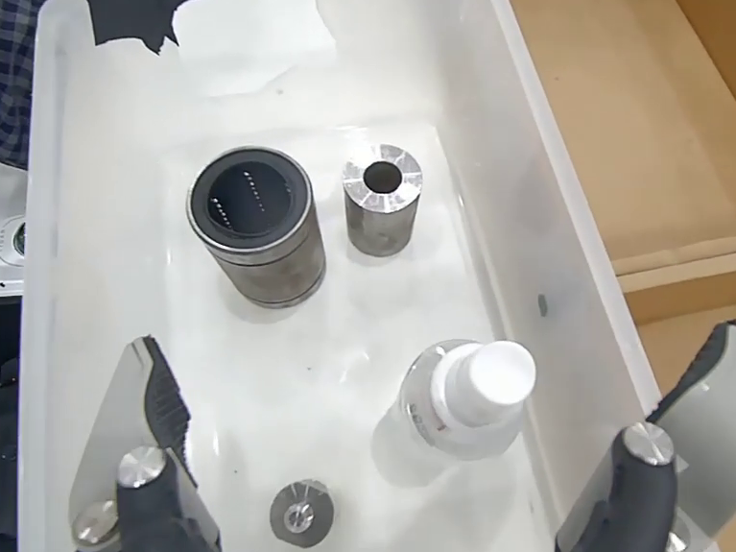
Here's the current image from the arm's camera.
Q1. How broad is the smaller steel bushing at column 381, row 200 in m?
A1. 0.04 m

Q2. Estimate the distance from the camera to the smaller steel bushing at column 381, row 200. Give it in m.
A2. 0.21 m

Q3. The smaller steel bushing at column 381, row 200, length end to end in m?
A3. 0.06 m

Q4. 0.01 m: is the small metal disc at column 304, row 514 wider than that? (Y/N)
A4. Y

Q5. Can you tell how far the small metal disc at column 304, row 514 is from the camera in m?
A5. 0.18 m

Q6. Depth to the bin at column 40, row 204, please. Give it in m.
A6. 0.15 m

